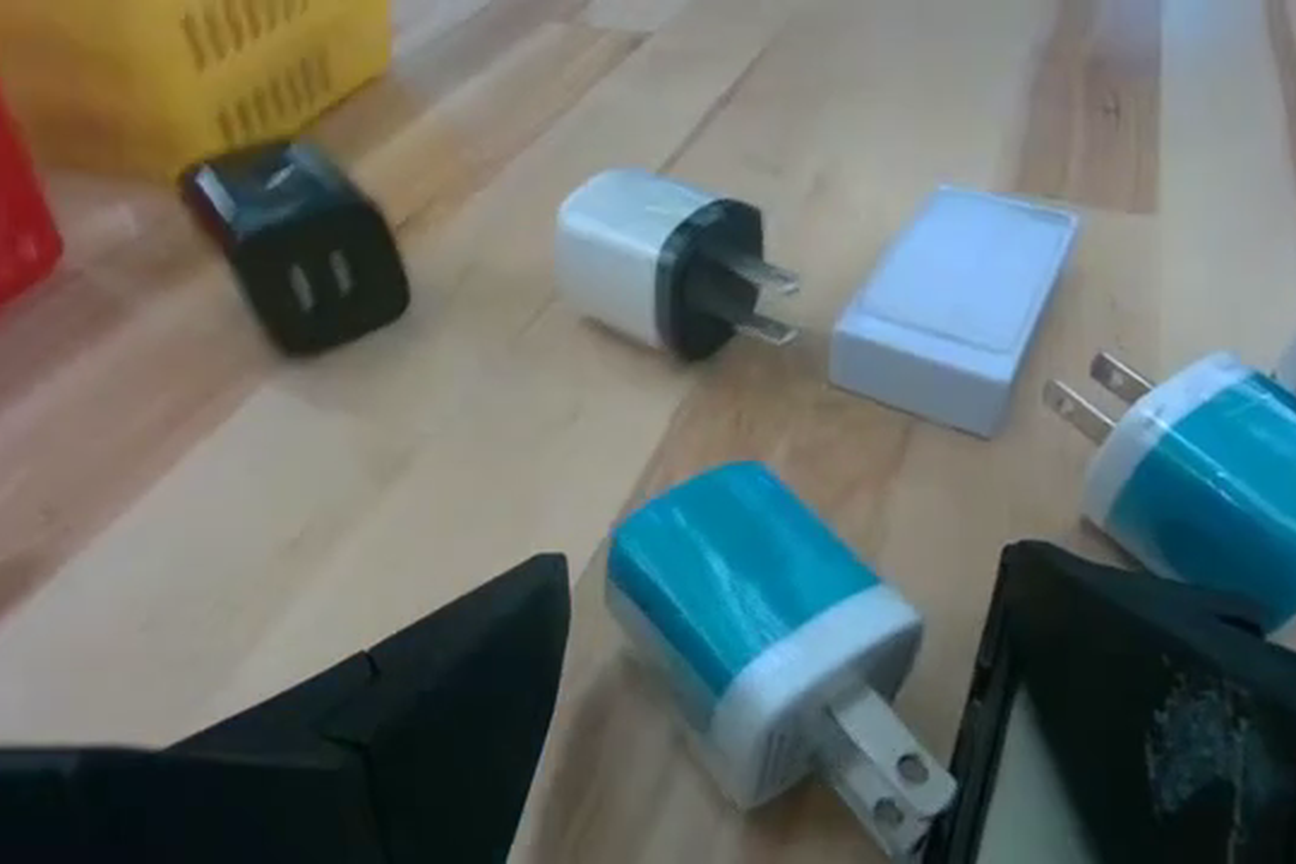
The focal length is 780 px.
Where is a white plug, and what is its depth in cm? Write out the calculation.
Location: (651, 260)
Edges: (554, 231), (762, 296)
Size in the image = √((762 - 554)² + (296 - 231)²) = 218 px
Actual size ≈ 4.6 cm
Distance from the camera = focal length × actual size / size in the image = 780 × 4.6 / 218 = 16.5 cm
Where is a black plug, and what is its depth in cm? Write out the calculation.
Location: (303, 241)
Edges: (244, 146), (361, 334)
Size in the image = √((361 - 244)² + (334 - 146)²) = 221 px
Actual size ≈ 4.8 cm
Distance from the camera = focal length × actual size / size in the image = 780 × 4.8 / 221 = 16.9 cm
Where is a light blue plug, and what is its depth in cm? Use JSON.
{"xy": [759, 618], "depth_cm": 10.0}
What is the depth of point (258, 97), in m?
0.228
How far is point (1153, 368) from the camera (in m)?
0.174
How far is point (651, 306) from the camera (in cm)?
16.1
